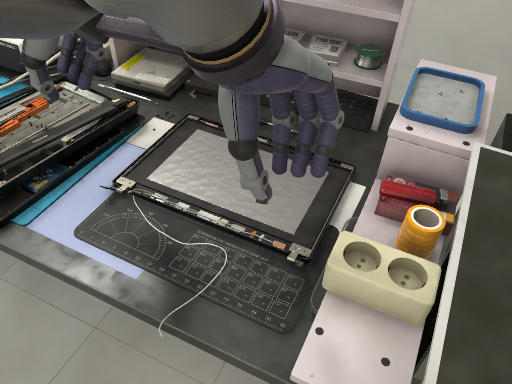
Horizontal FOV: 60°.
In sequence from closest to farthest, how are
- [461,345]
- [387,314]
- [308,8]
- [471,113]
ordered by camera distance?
[461,345] → [387,314] → [471,113] → [308,8]

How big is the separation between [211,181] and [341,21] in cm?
41.9

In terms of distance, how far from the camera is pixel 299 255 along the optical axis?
62.1 centimetres

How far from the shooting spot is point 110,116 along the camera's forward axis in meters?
0.803

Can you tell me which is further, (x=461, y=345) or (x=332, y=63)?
(x=332, y=63)

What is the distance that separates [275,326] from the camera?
546mm

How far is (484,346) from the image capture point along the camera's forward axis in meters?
0.301

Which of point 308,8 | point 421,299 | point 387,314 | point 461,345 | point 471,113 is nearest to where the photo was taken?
point 461,345

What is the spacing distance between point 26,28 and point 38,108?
2.360 feet

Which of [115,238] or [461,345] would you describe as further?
[115,238]

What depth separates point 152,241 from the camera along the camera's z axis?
2.087 ft

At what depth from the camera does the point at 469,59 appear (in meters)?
1.694

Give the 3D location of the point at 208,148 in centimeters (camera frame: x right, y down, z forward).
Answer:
(-8.5, -7.8, 79.2)

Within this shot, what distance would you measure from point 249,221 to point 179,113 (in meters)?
0.321

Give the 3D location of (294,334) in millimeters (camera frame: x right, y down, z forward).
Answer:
(47, 174, 542)

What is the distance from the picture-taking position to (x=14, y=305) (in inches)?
54.97

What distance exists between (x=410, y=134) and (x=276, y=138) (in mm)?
205

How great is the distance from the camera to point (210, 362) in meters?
1.284

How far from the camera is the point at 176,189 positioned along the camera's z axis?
71.1 centimetres

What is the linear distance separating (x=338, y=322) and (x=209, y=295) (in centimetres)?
19.6

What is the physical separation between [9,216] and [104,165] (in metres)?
0.168

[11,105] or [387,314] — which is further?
[11,105]

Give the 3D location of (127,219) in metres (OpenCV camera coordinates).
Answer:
(-0.192, 0.041, 0.665)
